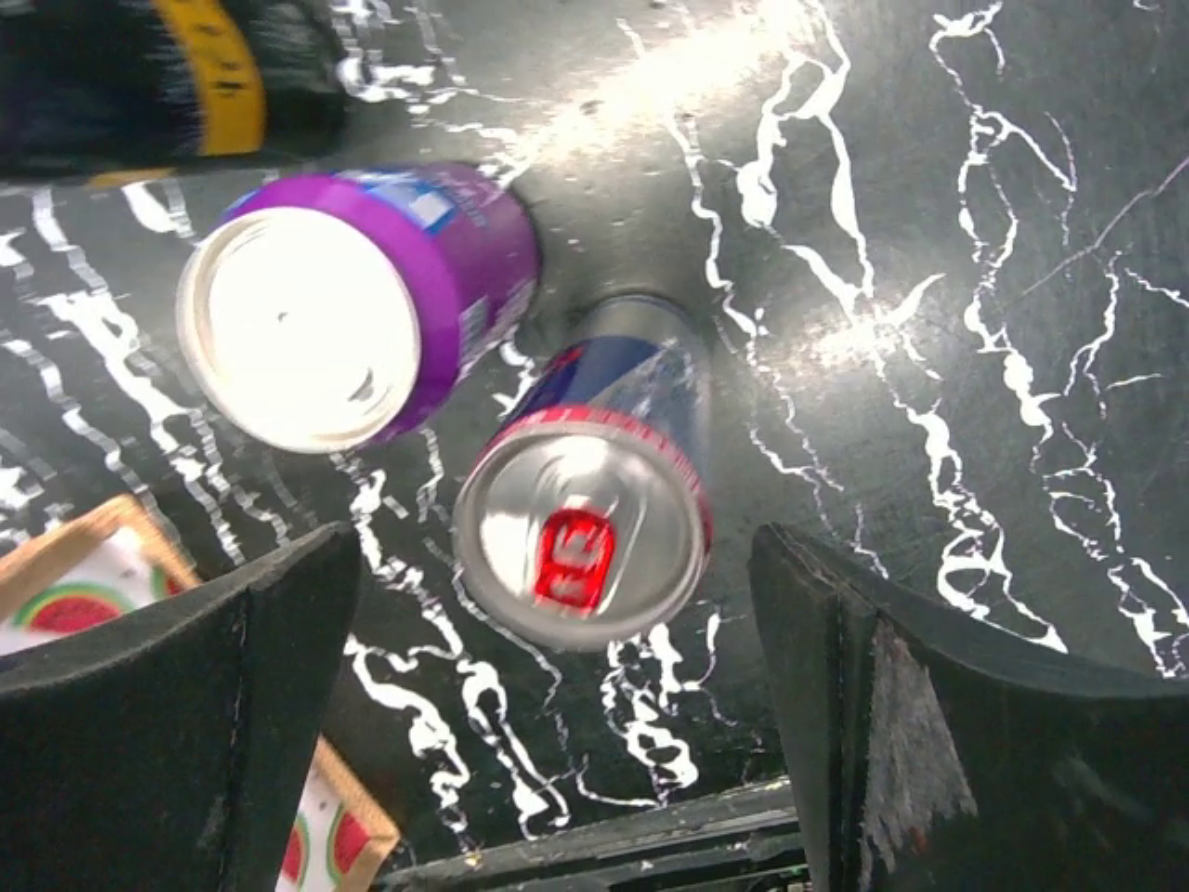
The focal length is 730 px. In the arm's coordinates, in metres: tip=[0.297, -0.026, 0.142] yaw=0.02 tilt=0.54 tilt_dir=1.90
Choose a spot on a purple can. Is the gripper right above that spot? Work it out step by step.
Purple can: at (353, 298)
Where the gripper would land: (556, 535)
Error right in the picture: about -0.048 m
Error up in the picture: about 0.043 m
Picture right, in the arm's axes = (cos(yaw), sin(yaw)) = (cos(0.02), sin(0.02)) = (1.000, 0.020)
Picture up, in the arm's axes = (-sin(yaw), cos(yaw)) = (-0.020, 1.000)
Move = error right * picture right + error up * picture up = -0.048 * (1.000, 0.020) + 0.043 * (-0.020, 1.000) = (-0.049, 0.042) m
Target = tip + move = (0.297, -0.026) + (-0.049, 0.042) = (0.248, 0.016) m
Length of the move = sqrt((-0.049)^2 + 0.042^2) = 0.065 m
Lined up (within 0.02 m)? 0.065 >= 0.02, so no
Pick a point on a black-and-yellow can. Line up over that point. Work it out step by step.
Black-and-yellow can: at (166, 75)
Where the gripper would land: (556, 535)
Error right in the picture: about -0.098 m
Error up in the picture: about 0.089 m
Picture right, in the arm's axes = (cos(yaw), sin(yaw)) = (cos(0.02), sin(0.02)) = (1.000, 0.020)
Picture up, in the arm's axes = (-sin(yaw), cos(yaw)) = (-0.020, 1.000)
Move = error right * picture right + error up * picture up = -0.098 * (1.000, 0.020) + 0.089 * (-0.020, 1.000) = (-0.100, 0.087) m
Target = tip + move = (0.297, -0.026) + (-0.100, 0.087) = (0.197, 0.061) m
Length of the move = sqrt((-0.100)^2 + 0.087^2) = 0.133 m
Lined up before moving (within 0.02 m)? 0.133 >= 0.02, so no
